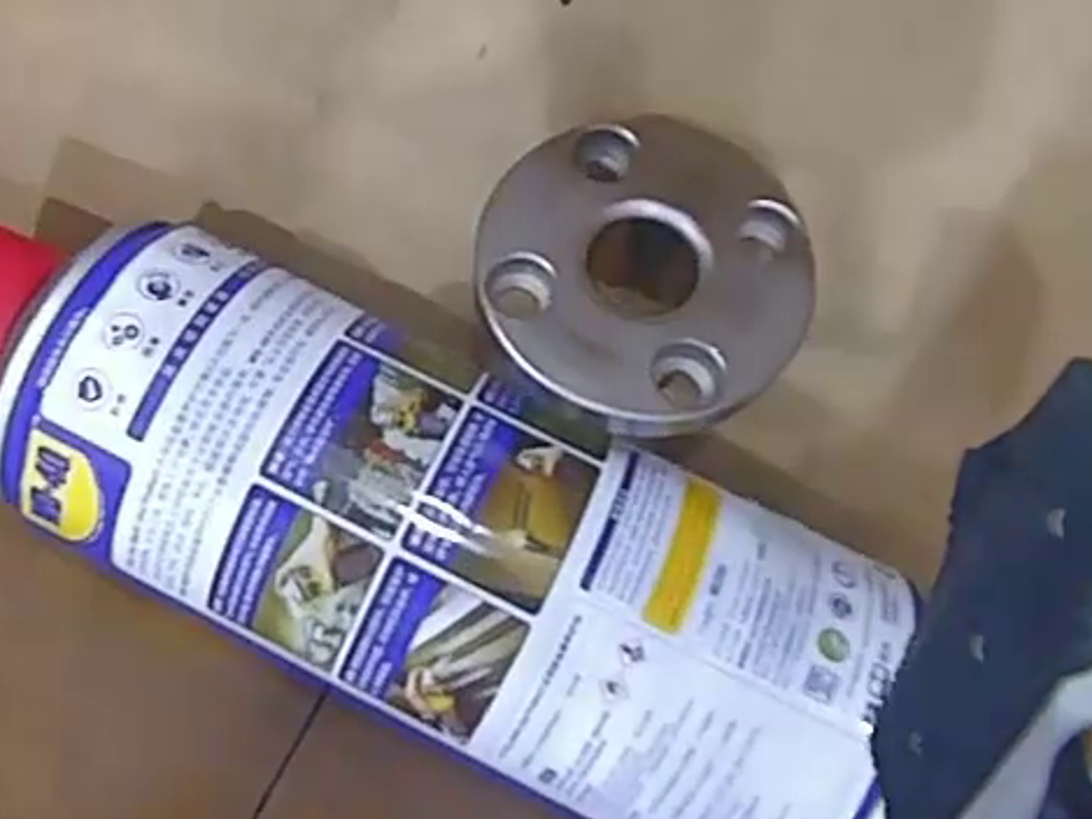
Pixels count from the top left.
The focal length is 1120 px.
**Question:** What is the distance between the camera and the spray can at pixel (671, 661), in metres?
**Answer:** 0.171

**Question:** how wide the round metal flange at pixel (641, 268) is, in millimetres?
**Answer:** 55

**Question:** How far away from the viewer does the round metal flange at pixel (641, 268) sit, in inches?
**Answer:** 7.4

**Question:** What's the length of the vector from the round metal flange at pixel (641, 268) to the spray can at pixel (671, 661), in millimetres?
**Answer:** 64

